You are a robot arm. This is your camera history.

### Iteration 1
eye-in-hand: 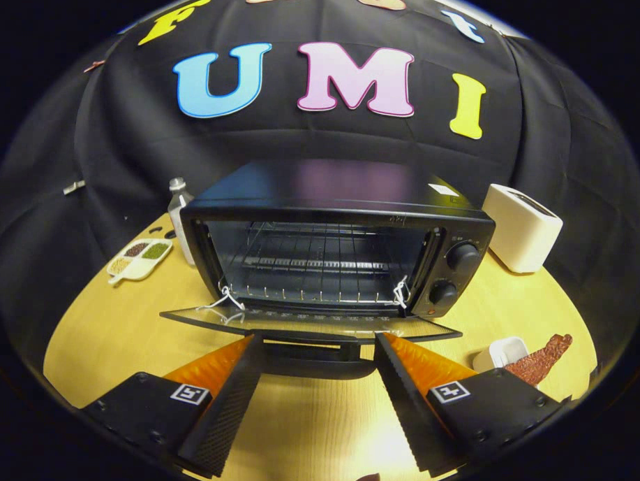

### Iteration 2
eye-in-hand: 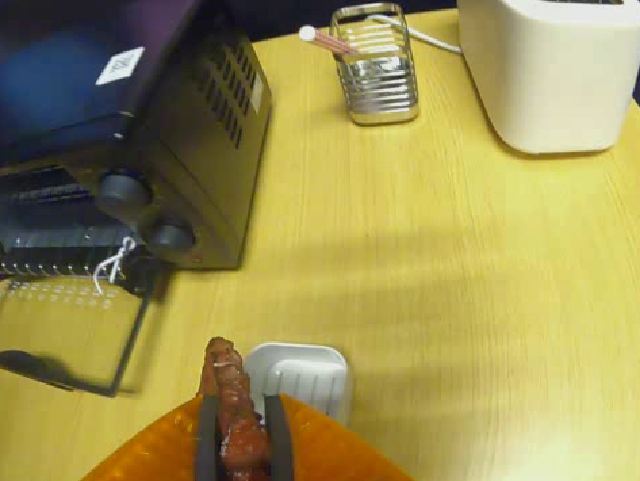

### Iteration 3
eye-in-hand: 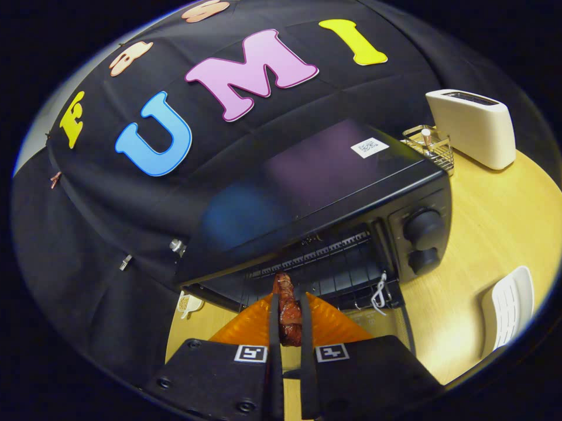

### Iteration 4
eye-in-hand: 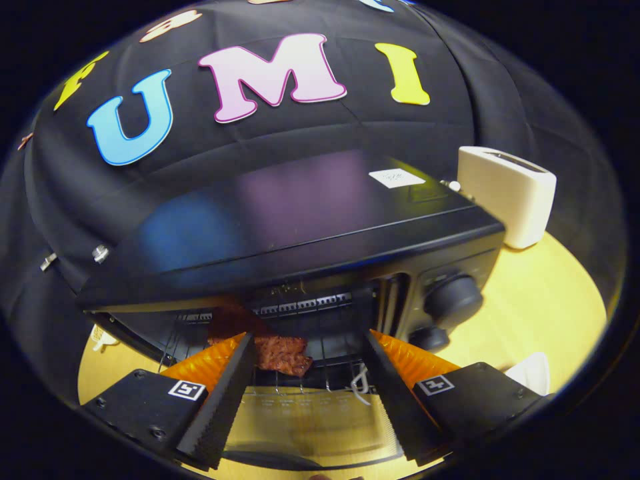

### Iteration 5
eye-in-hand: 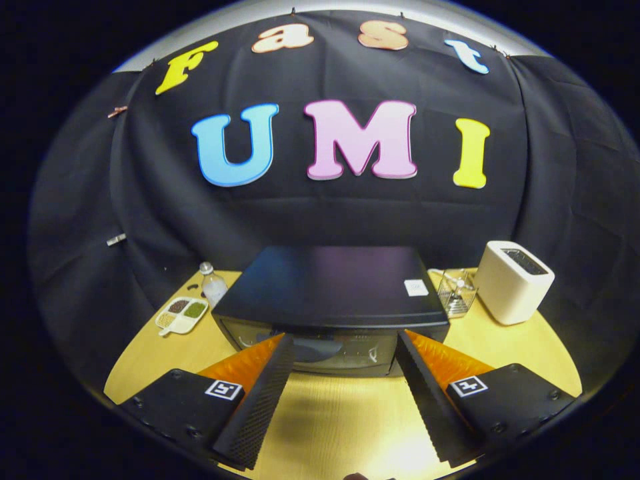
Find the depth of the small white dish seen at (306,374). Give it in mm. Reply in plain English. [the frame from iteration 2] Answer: Roughly 269 millimetres from the viewpoint.
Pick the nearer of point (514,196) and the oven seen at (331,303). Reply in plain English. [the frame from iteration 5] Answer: Closer: the oven seen at (331,303)
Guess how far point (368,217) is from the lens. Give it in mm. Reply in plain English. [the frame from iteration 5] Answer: Roughly 729 millimetres from the viewpoint.
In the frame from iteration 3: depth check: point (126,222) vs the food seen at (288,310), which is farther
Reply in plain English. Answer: That's point (126,222).
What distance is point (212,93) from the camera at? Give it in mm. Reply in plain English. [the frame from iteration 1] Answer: Roughly 498 millimetres.
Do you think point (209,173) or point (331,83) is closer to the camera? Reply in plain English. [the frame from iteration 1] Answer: Point (331,83), it seems.
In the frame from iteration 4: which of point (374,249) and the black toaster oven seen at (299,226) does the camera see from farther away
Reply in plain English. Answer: The black toaster oven seen at (299,226) lies farther out.
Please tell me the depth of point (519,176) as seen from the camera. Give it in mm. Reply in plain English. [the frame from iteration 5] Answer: Close to 598 millimetres.
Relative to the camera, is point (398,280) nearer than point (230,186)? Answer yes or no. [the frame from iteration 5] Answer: yes
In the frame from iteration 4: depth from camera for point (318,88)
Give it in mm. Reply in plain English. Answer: Looks like 429 millimetres.
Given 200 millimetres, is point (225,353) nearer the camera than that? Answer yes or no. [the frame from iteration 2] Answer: yes
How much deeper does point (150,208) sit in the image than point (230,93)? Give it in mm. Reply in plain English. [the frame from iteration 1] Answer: It's 171 millimetres deeper.
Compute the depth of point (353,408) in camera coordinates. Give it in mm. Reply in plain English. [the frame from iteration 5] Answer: Roughly 244 millimetres.
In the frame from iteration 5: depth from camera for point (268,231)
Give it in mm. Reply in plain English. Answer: Point (268,231) sits about 792 millimetres away.
